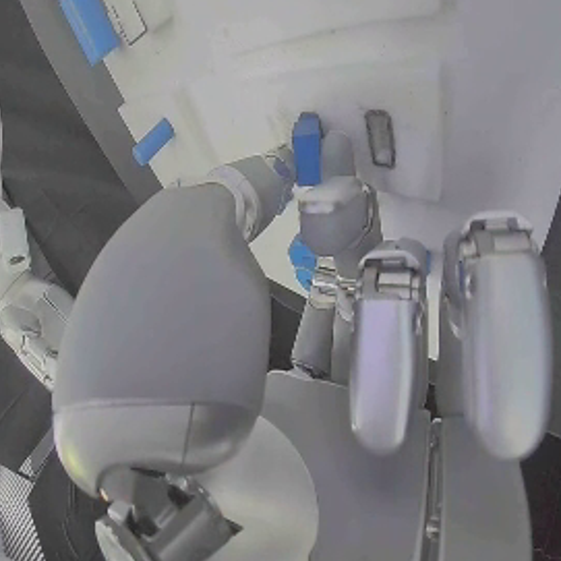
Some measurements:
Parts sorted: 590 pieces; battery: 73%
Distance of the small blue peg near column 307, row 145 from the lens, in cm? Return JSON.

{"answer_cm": 11.4}

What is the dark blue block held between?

The robot hand's fingers

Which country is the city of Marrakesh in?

Morocco

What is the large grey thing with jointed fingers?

It is a robot hand.

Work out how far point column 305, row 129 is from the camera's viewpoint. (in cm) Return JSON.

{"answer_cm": 11.4}

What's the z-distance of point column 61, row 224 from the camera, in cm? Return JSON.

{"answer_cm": 90.4}

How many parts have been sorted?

590 pieces

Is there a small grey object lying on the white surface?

Yes, a small grey oblong object is lying there.

